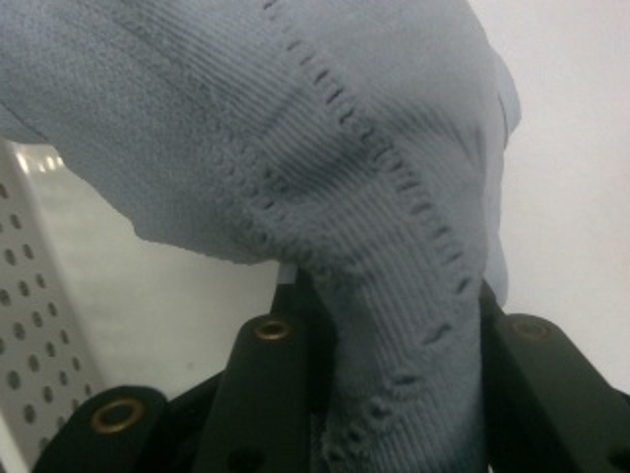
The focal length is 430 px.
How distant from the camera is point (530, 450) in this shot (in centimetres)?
5.8

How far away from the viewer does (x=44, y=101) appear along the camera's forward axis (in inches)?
3.24

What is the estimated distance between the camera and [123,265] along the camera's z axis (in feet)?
0.782

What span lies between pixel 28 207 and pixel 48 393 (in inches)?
3.66

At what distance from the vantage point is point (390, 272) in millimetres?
72

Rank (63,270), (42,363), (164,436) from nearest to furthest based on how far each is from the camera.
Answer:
(164,436) < (42,363) < (63,270)

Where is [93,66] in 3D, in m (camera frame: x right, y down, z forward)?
(-0.039, -0.030, 0.077)

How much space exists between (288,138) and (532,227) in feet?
0.897

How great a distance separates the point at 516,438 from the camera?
0.062 metres

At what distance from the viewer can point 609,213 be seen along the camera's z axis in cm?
30.9

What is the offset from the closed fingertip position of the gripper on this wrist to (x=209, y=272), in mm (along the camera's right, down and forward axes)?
(-75, 13, 135)

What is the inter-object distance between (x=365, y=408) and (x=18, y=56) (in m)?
0.088

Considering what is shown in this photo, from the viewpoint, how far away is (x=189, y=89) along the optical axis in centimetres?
7.5

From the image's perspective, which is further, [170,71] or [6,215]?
[6,215]

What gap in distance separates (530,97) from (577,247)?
0.115m

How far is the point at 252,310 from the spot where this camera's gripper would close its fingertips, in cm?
15.7

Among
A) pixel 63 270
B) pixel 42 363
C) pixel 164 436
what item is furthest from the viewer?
pixel 63 270

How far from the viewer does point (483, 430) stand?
73mm

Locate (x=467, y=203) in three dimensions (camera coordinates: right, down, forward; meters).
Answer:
(0.028, -0.006, 0.076)

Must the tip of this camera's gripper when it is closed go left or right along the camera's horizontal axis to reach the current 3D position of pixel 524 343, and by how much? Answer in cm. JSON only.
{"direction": "right", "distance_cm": 2.0}

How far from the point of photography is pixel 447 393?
0.070 metres

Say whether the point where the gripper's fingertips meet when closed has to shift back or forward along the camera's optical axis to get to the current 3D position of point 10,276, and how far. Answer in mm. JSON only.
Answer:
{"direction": "forward", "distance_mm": 76}

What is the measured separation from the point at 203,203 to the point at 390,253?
0.037 m

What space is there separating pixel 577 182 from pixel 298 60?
0.982 ft

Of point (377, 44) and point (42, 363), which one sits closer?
point (377, 44)

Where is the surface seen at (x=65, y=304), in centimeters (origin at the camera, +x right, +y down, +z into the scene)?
(-12.9, 3.5, 22.8)

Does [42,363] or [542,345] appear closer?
[542,345]
